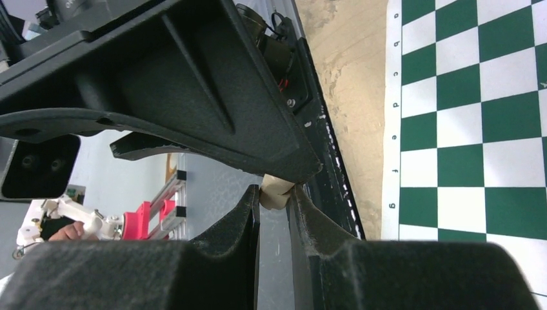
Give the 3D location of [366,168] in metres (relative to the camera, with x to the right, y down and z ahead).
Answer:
(0.102, 0.010, 0.326)

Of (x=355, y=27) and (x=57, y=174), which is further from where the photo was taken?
(x=355, y=27)

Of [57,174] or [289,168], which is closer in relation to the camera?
[289,168]

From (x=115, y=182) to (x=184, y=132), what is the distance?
2923 millimetres

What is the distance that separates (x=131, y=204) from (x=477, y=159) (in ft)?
9.55

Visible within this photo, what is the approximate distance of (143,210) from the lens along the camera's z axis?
37.15 inches

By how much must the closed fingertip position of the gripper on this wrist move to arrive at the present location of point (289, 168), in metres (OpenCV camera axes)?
(0.006, -0.012, -0.042)

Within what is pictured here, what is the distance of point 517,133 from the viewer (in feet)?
0.71

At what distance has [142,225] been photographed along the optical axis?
0.92m

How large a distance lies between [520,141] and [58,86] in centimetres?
29.1

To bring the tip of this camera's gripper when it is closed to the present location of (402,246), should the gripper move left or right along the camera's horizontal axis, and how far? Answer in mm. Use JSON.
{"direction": "right", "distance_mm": 16}

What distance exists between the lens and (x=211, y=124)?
110mm

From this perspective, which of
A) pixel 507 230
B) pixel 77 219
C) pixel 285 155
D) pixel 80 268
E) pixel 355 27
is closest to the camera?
pixel 80 268

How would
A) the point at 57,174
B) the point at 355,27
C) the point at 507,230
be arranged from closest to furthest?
1. the point at 57,174
2. the point at 507,230
3. the point at 355,27

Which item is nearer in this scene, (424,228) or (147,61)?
(147,61)

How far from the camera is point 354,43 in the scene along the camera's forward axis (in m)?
0.38

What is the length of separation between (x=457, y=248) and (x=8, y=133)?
0.15 meters

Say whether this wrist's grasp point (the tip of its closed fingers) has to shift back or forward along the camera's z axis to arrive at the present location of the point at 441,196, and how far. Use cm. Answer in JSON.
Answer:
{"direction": "forward", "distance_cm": 10.3}

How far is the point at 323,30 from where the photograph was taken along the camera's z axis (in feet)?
1.43

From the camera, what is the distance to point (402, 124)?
0.973 feet

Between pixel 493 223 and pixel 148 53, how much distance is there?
0.26 m

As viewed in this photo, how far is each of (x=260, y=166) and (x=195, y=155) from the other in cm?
69.3

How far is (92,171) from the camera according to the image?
2518 mm

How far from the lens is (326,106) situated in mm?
401

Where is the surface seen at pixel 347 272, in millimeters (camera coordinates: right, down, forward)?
(9, 14, 35)

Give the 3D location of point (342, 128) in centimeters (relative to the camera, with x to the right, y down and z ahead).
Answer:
(8.3, -4.1, 36.8)

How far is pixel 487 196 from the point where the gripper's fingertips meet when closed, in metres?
0.19
